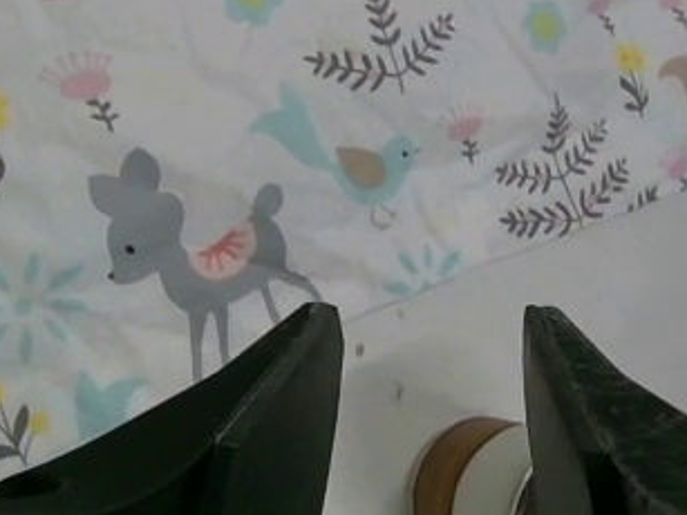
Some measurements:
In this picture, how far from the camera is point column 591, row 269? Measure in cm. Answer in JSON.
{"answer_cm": 42.7}
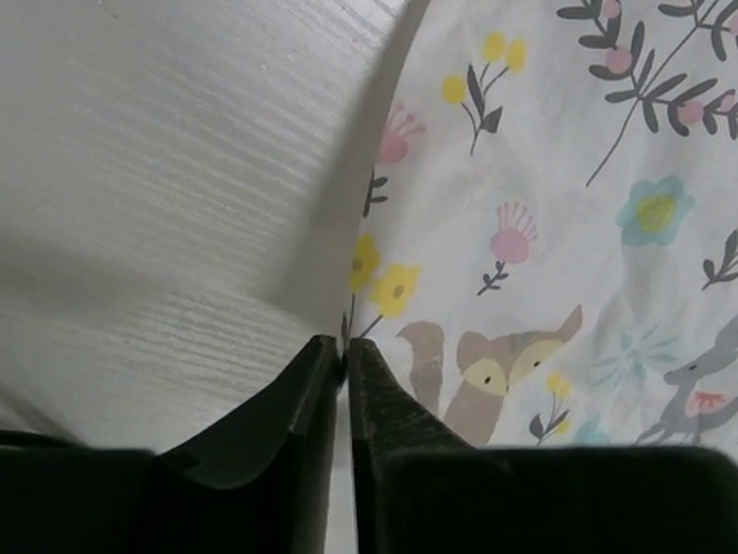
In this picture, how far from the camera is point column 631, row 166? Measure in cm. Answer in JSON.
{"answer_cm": 19.8}
